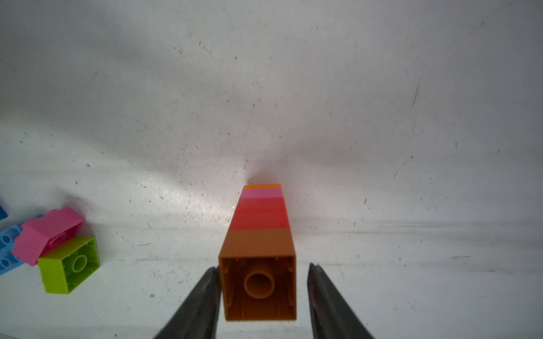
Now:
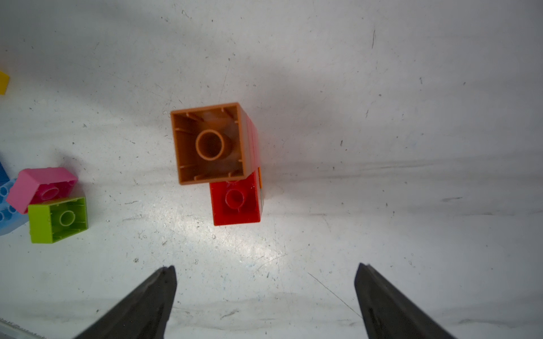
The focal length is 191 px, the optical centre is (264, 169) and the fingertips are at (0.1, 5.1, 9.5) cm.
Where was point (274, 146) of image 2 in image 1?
[296, 200]
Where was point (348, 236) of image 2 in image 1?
[359, 283]
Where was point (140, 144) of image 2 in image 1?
[153, 188]
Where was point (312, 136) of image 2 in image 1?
[336, 193]
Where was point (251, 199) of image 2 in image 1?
[283, 283]
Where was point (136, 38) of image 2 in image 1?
[143, 71]
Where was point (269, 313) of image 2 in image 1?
out of view
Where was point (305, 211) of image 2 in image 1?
[321, 260]
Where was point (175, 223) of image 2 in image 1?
[191, 266]
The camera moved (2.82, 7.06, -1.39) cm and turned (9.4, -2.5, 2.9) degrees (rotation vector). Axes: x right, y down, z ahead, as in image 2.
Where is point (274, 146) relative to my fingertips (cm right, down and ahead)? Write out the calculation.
Same point in image 1: (296, 200)
Lens distortion: small
With the camera's turn undone = (296, 200) rotated by (-9.4, 2.5, -2.9) degrees = (309, 232)
Parallax in y = 232 − 146 = 86 px
Pixels from centre = 232 − 169 = 63 px
Depth = (focal length × move down − pixels from centre × move ahead) / parallax = (191 × 7.06 − 63 × (-1.39)) / 86 = (1348.46 − (-87.57)) / 86 = 1436.03 / 86 = 16.7 cm
Right of the camera ≈ 0.9 cm
Down from the camera ≈ -1.8 cm
Offset = (right, down, depth) − fingertips = (0.9, -1.8, 16.7) − (0.1, 5.1, 9.5) = (0.8, -6.9, 7.2) cm
Is that point where the fingertips would close? no
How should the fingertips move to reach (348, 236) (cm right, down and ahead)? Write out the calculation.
Same point in image 1: (359, 283)
Lens distortion: small
With the camera's turn undone = (359, 283) rotated by (-9.4, 2.5, -2.9) degrees = (390, 328)
Parallax in y = 328 − 236 = 92 px
Pixels from centre = 328 − 169 = 159 px
Depth = (focal length × move down − pixels from centre × move ahead) / parallax = (191 × 7.06 − 159 × (-1.39)) / 92 = (1348.46 − (-221.01)) / 92 = 1569.47 / 92 = 17.1 cm
Right of the camera ≈ 7.5 cm
Down from the camera ≈ 5.6 cm
Offset = (right, down, depth) − fingertips = (7.5, 5.6, 17.1) − (0.1, 5.1, 9.5) = (7.4, 0.5, 7.6) cm
Is that point where the fingertips would close? no
